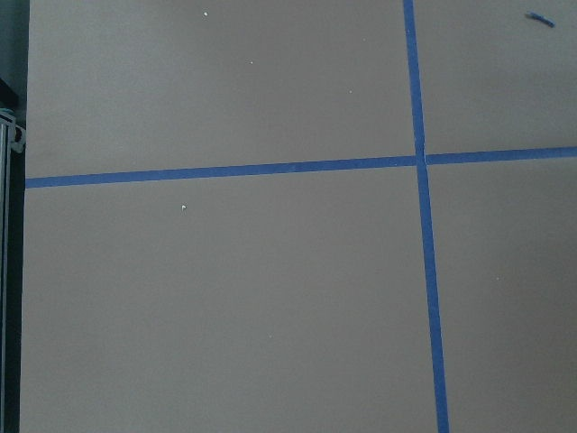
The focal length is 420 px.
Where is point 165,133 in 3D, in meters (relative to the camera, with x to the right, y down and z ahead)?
(-0.124, -0.085, 0.423)

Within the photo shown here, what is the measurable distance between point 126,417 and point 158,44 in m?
0.371

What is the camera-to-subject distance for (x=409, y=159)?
15.99 inches

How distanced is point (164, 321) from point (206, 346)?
0.048 metres

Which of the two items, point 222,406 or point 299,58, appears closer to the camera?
point 222,406

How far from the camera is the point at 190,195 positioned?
0.415m

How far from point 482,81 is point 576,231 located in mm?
167

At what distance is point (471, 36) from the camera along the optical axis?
41.5cm

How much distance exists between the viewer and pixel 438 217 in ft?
1.309

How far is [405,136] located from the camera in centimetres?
40.9

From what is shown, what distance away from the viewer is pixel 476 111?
407mm

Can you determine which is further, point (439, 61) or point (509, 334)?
point (439, 61)

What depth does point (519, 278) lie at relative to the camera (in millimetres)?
389

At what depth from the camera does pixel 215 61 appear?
0.428 metres

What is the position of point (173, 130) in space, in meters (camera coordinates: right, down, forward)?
(-0.116, -0.089, 0.423)

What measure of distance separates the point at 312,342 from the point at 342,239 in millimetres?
101

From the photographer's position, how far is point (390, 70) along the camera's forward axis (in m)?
0.416

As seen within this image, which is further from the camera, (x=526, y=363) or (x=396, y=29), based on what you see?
(x=396, y=29)

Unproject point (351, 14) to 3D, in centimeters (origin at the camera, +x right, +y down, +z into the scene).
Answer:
(6.4, -20.6, 42.5)

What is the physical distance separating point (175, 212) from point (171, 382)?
16.3cm

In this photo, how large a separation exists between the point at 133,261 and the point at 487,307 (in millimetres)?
339
